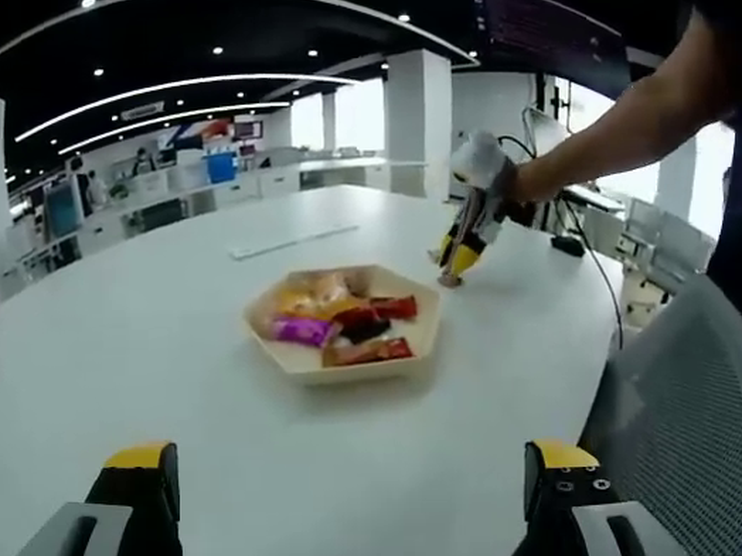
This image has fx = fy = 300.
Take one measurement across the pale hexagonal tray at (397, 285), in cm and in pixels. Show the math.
Real size ~ 20.5 cm
Opposite edges: (251, 334), (437, 315)
Size in pixels = sqrt((437 - 251)**2 + (334 - 315)**2) = 187 px
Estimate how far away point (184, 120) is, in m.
4.886
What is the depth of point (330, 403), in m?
0.243
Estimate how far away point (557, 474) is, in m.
0.071
